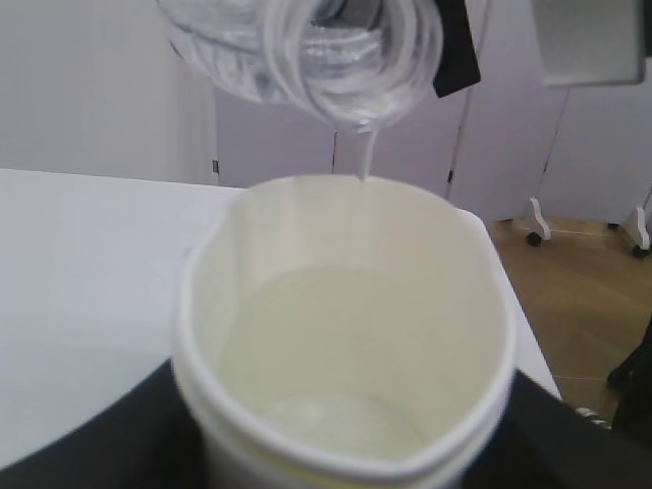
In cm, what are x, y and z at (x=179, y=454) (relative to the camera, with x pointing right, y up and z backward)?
(-2.3, -3.5, -7.9)

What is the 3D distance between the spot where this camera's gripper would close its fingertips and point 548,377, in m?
0.27

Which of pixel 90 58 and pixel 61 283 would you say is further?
pixel 90 58

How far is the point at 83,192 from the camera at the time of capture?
1.649 feet

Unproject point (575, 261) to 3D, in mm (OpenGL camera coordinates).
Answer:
(894, -119, -1814)

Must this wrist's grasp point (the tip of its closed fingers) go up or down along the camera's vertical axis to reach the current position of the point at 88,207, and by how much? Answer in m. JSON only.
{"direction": "up", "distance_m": 0.051}

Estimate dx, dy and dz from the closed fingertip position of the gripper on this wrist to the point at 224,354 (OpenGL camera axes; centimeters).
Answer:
(-2.4, 0.5, 1.4)

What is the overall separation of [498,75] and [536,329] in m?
0.78

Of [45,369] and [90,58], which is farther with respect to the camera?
[90,58]

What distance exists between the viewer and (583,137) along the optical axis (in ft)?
5.71

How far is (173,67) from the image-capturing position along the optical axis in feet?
3.83

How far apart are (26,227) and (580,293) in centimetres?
163.3

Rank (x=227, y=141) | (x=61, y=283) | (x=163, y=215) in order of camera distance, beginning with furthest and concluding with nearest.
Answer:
(x=227, y=141) > (x=163, y=215) > (x=61, y=283)

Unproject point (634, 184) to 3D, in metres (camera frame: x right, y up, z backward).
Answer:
(1.142, 0.160, -1.876)

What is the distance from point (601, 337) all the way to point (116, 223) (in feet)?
4.72

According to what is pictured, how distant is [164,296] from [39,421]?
0.12 m

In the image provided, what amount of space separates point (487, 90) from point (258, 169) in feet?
2.53

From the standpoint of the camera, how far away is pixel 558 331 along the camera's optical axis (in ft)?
4.80

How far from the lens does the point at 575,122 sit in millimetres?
1708

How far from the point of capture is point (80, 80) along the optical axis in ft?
2.66

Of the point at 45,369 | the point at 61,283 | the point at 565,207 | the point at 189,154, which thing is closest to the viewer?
the point at 45,369

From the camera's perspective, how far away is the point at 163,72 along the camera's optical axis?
1.11 meters

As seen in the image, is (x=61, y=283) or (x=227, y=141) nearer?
(x=61, y=283)

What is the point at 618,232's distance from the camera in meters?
2.04

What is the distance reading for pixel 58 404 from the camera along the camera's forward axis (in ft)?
0.92

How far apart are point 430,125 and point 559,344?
755mm

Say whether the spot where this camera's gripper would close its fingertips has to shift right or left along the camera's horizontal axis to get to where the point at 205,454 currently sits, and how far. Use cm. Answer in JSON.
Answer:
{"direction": "left", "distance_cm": 2.4}
